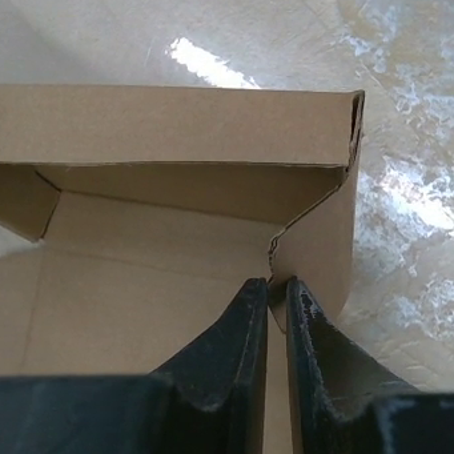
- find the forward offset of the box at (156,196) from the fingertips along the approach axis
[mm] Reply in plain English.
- Around 61 millimeters to go.
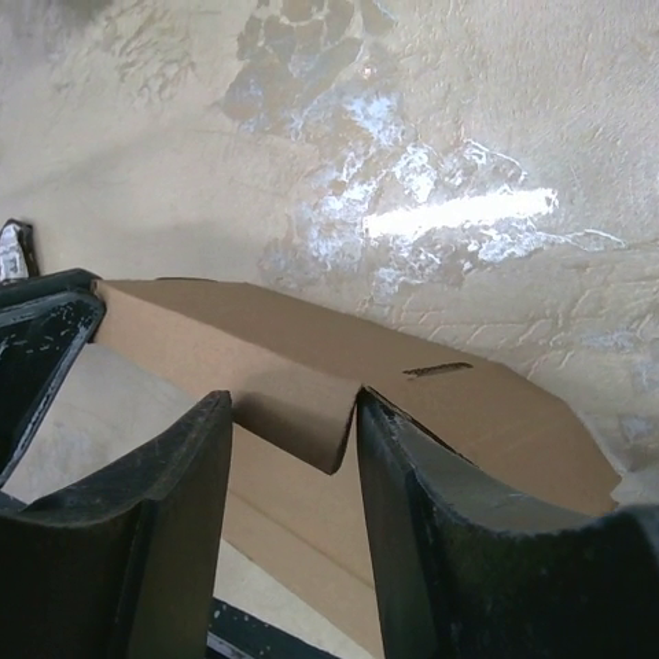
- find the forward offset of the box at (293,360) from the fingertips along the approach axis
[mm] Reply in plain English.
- Around 5 millimeters to go.
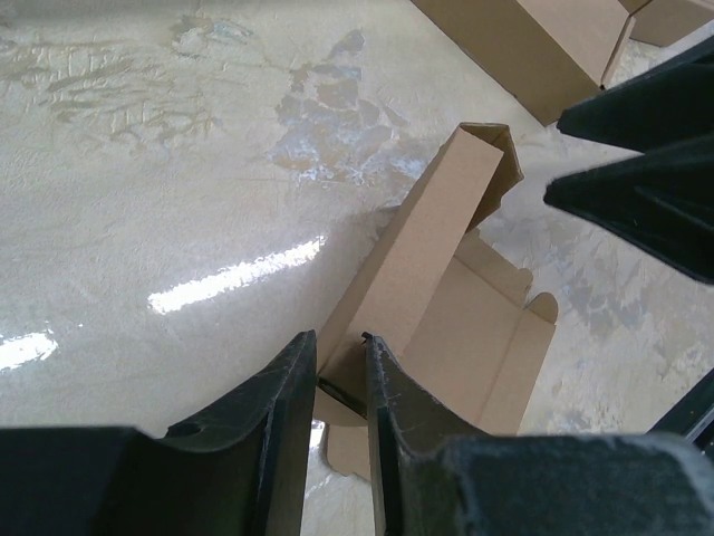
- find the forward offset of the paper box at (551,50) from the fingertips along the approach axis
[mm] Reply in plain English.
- Around 226 millimeters to go.
